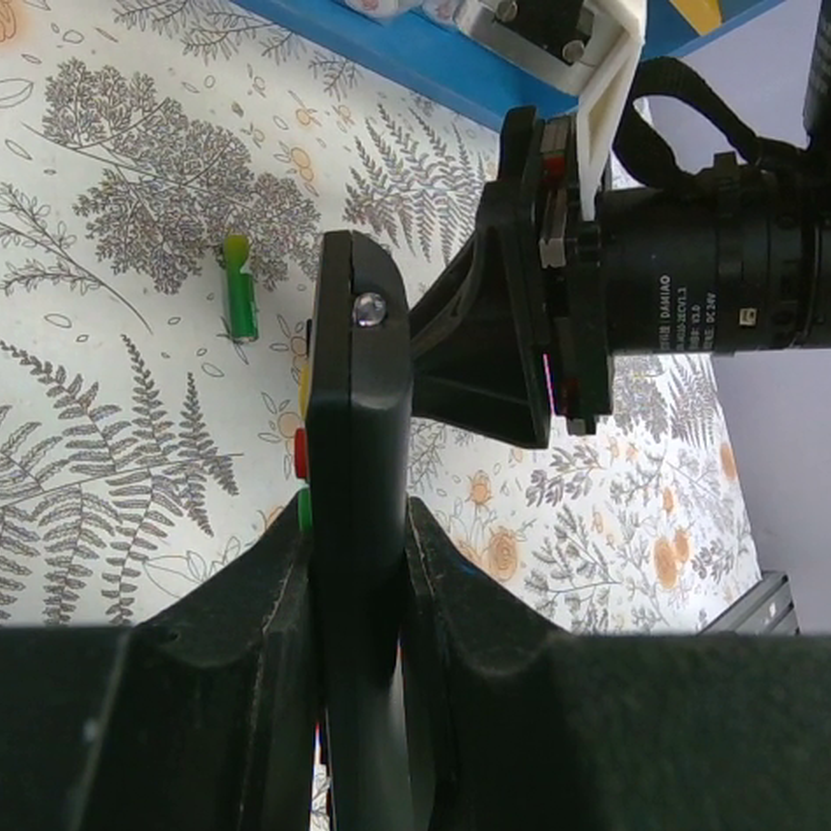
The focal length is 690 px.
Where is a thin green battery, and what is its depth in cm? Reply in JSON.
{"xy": [235, 249], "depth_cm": 27.5}
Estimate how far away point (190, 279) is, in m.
0.267
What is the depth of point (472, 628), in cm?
7.7
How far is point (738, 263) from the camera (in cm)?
20.1
